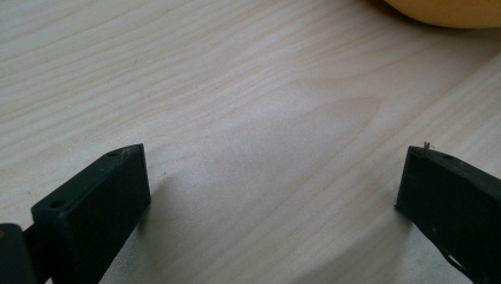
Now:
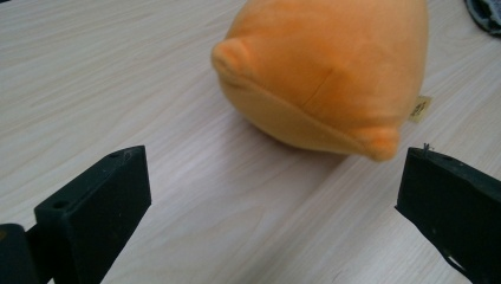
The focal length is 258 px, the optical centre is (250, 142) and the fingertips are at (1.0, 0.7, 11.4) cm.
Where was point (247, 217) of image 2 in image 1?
[357, 106]
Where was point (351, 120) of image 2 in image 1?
out of view
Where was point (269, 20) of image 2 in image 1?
out of view
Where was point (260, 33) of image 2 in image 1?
out of view
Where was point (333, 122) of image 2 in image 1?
out of view
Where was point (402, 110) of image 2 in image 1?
out of view
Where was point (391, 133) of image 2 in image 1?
out of view
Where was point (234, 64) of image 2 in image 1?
out of view
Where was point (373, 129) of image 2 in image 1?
out of view
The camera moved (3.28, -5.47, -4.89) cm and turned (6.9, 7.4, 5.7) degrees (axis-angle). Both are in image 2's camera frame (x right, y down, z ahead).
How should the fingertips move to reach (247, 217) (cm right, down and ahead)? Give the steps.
Match in image 1: (357, 106)
Lens distortion: small
With the camera's turn undone = (357, 106) rotated by (-6.9, -7.4, -5.7) degrees = (316, 130)
Shift in y = 130 - 217 = -87 px
Pixels from centre = 130 - 142 = -12 px
Depth = (focal length * move down - pixels from centre * move ahead) / shift = (258 * (-5.47) - (-12) * (-4.89)) / (-87) = (-1411.26 - 58.68) / (-87) = -1469.94 / (-87) = 16.9 cm
Right of the camera = (x - centre x) * depth / focal length = (247 - 250) * 16.9 / 258 = -0.2 cm
Down from the camera = (y - centre y) * depth / focal length = (217 - 142) * 16.9 / 258 = 4.9 cm
Offset = (right, down, depth) - fingertips = (-0.2, 4.9, 16.9) - (1.0, 0.7, 11.4) = (-1.2, 4.2, 5.5) cm
Between the fingers? no
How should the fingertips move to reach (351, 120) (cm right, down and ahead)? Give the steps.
Match in image 1: out of view, so can't triangulate
Estimated depth: about 11.9 cm
Right of the camera = (x - centre x) * depth / focal length = (351 - 250) * 11.9 / 258 = 4.7 cm
Down from the camera = (y - centre y) * depth / focal length = (120 - 142) * 11.9 / 258 = -1.0 cm
Offset = (right, down, depth) - fingertips = (4.7, -1.0, 11.9) - (1.0, 0.7, 11.4) = (3.7, -1.7, 0.5) cm
Between the fingers? maybe
